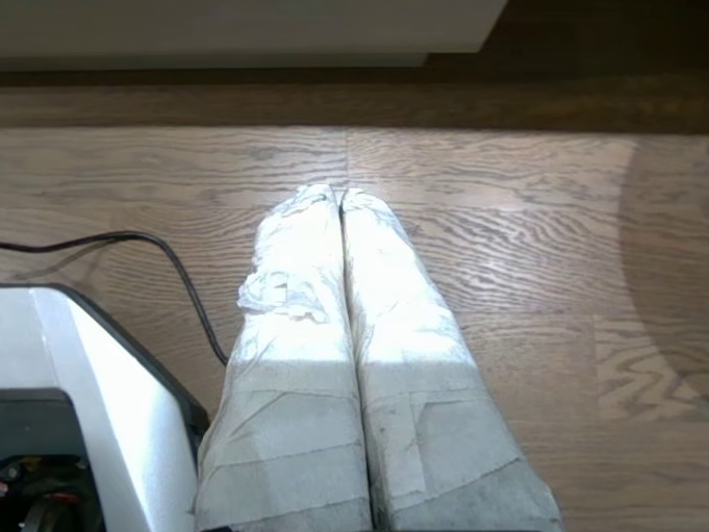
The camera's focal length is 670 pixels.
The distance between the lens and the spot at (249, 147) is 0.877 m.
Measured from the camera, the spot at (26, 91) sits behind the spot at (80, 500) by 0.289 m.
The spot at (629, 57) lies at roughly 0.933 m from the camera.
The spot at (72, 329) appears at a camera distance of 0.578 m.
As the crow flies, the spot at (461, 288) to the spot at (26, 91) is 0.637 m.
